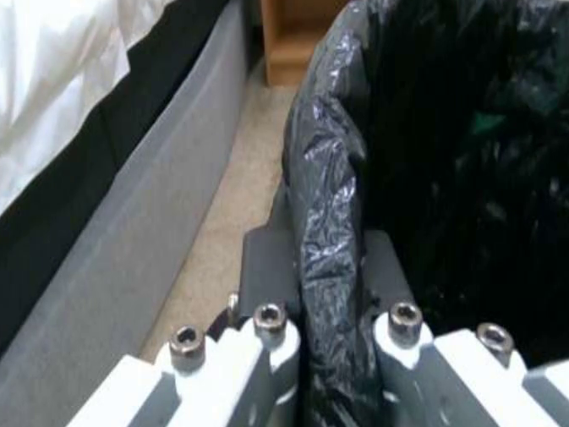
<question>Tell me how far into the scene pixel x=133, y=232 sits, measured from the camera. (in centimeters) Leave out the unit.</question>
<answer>59.5</answer>
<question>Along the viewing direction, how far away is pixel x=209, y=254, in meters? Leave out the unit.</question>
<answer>0.783</answer>
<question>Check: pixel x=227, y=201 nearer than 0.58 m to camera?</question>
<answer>Nope</answer>
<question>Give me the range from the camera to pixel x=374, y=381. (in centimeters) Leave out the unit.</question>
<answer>9.0</answer>
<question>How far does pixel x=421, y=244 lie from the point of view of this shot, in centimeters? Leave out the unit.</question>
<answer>20.3</answer>
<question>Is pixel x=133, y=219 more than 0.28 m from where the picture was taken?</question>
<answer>Yep</answer>
